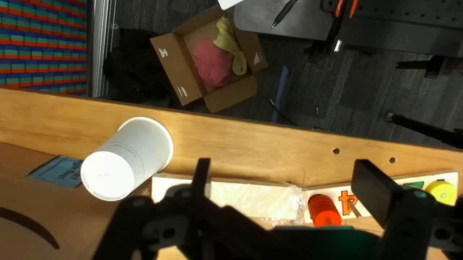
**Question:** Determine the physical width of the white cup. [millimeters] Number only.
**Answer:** 64

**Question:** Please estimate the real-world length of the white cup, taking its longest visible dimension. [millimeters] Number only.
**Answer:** 129

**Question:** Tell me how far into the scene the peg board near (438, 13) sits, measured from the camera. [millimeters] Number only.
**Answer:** 432

